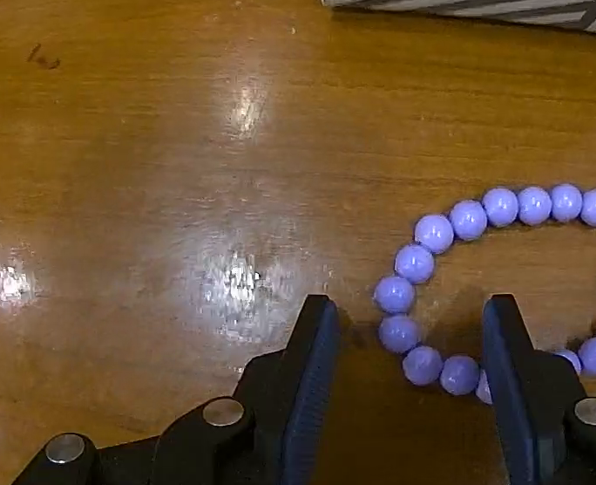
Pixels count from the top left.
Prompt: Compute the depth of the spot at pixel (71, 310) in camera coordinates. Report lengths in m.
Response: 0.141m.

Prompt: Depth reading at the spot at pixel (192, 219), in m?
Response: 0.142m.

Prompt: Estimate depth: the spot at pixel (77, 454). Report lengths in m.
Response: 0.077m.

